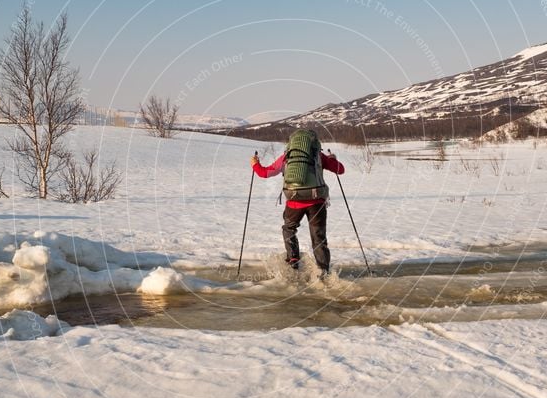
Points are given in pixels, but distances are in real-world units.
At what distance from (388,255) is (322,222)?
7.91ft

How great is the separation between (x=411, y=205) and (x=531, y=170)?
45.1 ft

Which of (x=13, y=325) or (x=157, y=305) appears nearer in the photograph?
(x=13, y=325)

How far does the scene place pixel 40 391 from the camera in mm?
4475

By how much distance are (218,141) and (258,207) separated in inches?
1521

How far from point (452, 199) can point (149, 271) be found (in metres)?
12.6

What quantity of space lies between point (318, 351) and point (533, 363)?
1.91 metres

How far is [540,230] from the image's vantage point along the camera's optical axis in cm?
1335

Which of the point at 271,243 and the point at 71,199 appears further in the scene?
the point at 71,199

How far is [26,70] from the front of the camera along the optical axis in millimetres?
20522

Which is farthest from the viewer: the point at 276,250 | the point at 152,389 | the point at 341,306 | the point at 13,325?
the point at 276,250

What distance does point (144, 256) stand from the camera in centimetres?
1095

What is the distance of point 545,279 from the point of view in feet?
29.3

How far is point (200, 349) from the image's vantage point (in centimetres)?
568

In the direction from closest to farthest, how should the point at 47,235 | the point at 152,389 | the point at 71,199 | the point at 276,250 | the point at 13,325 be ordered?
the point at 152,389 < the point at 13,325 < the point at 47,235 < the point at 276,250 < the point at 71,199

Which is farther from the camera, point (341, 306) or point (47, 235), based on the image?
point (47, 235)

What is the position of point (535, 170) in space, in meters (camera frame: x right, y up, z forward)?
(12.91, 1.40, 28.96)

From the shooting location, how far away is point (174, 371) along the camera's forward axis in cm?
500

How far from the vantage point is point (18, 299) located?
7953 mm

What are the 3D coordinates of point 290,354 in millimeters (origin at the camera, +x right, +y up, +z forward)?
(160, -1460, 5513)

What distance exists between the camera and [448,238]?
41.3 feet

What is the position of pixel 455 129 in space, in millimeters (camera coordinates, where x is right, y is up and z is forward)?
(24405, 9315, 78877)

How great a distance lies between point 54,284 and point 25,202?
1175cm
